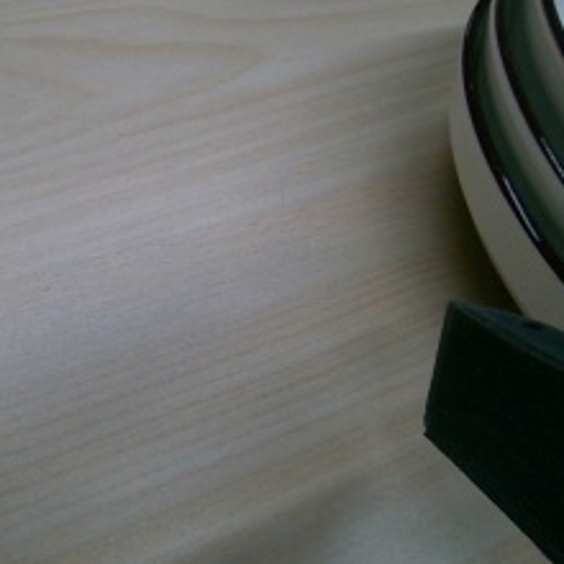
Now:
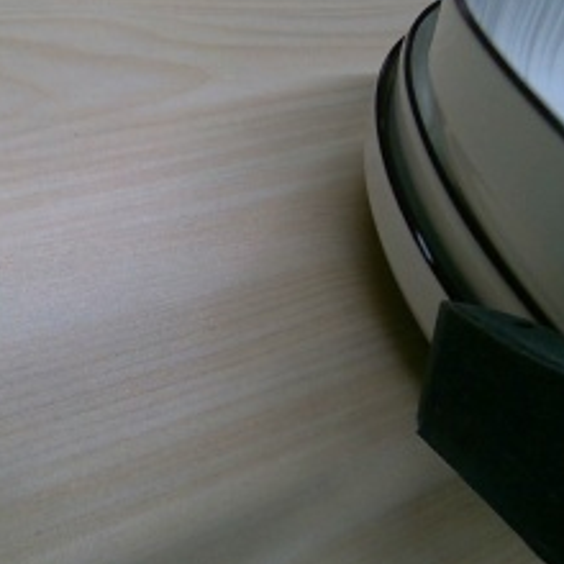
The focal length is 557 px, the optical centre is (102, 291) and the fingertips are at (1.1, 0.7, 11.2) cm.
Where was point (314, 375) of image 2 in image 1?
[405, 384]
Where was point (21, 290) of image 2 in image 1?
[73, 310]
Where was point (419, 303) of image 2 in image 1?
[524, 291]
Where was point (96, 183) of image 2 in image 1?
[148, 186]
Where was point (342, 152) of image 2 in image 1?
[422, 125]
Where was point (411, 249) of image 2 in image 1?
[514, 231]
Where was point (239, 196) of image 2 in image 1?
[306, 185]
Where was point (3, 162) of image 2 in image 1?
[47, 172]
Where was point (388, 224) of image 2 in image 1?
[483, 203]
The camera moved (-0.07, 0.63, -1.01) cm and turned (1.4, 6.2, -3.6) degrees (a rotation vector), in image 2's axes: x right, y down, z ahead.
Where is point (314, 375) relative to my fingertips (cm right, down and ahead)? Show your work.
In image 1: (405, 384)
Lens distortion: small
Corrected for the turn = (405, 384) rotated by (-1.4, -6.2, 3.6) degrees = (326, 409)
Parallax in y = 409 − 375 = 34 px
Pixels from centre = 409 − 291 = 118 px
Depth = (focal length × move down − pixels from centre × move ahead) / parallax = (557 × 0.63 − 118 × (-1.01)) / 34 = (350.91 − (-119.18)) / 34 = 470.09 / 34 = 13.8 cm
Right of the camera = (x − centre x) × depth / focal length = (314 − 102) × 13.8 / 557 = 5.3 cm
Down from the camera = (y − centre y) × depth / focal length = (375 − 291) × 13.8 / 557 = 2.1 cm
Offset = (right, down, depth) − fingertips = (5.3, 2.1, 13.8) − (1.1, 0.7, 11.2) = (4.2, 1.4, 2.6) cm
Between the fingers? no
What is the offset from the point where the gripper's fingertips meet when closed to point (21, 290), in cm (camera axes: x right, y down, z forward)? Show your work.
In image 1: (73, 310)
Lens distortion: small
Corrected for the turn = (73, 310) rotated by (-1.4, -6.2, 3.6) degrees = (10, 320)
Parallax in y = 320 − 290 = 30 px
Pixels from centre = 320 − 291 = 29 px
Depth = (focal length × move down − pixels from centre × move ahead) / parallax = (557 × 0.63 − 29 × (-1.01)) / 30 = (350.91 − (-29.29)) / 30 = 380.2 / 30 = 12.7 cm
Right of the camera = (x − centre x) × depth / focal length = (21 − 102) × 12.7 / 557 = -1.8 cm
Down from the camera = (y − centre y) × depth / focal length = (290 − 291) × 12.7 / 557 = 0.0 cm
Offset = (right, down, depth) − fingertips = (-1.8, 0.0, 12.7) − (1.1, 0.7, 11.2) = (-2.9, -0.7, 1.5) cm
Between the fingers? no
